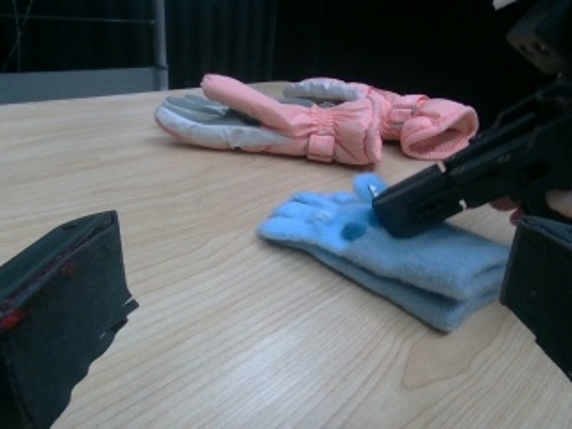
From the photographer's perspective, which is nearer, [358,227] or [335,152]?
[358,227]

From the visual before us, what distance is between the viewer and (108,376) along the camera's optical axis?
5.72 inches

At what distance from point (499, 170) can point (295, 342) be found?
116mm

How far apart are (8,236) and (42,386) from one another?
19.1 cm

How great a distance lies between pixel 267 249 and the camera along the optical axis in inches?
9.03

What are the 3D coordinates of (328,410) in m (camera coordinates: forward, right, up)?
(0.144, 0.016, -0.073)

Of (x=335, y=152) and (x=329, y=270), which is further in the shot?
(x=335, y=152)

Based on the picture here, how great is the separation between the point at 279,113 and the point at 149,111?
19.1 cm

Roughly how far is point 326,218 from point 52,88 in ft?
5.262

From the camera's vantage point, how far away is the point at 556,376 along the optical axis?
6.70 inches

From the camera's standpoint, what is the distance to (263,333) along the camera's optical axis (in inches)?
6.80

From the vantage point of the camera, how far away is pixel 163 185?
28.8cm

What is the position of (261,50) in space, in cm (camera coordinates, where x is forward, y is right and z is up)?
(182.5, -11.4, 77.1)

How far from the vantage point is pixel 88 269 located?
0.073m

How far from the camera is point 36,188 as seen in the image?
0.262m

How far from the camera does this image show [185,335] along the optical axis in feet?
0.548

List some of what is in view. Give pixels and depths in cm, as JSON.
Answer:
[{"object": "glove", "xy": [399, 260], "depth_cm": 19.7}]

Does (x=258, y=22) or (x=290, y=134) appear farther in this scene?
(x=258, y=22)
